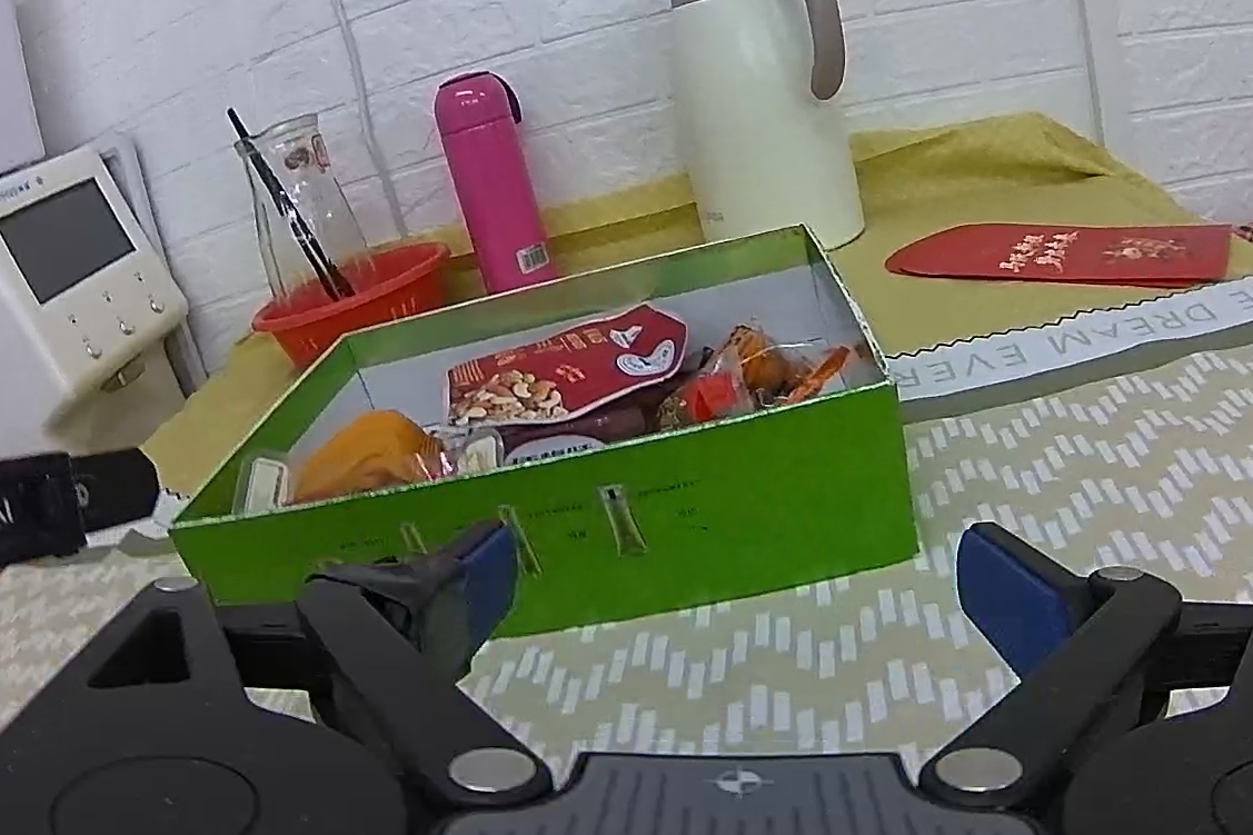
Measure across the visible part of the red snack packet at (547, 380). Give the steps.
Actual size ~ 10.7 cm
Edges: (447, 413), (686, 336)
Size in the image = sqrt((686 - 447)**2 + (413 - 336)**2) = 251 px
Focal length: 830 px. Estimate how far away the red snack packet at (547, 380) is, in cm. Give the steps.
Distance = focal length * actual size / size in the image = 830 * 10.7 / 251 = 35.4 cm
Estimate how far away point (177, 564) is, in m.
0.368
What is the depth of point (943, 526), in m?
0.287
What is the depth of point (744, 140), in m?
0.607
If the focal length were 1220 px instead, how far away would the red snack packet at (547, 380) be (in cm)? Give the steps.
Distance = focal length * actual size / size in the image = 1220 * 10.7 / 251 = 52.0 cm
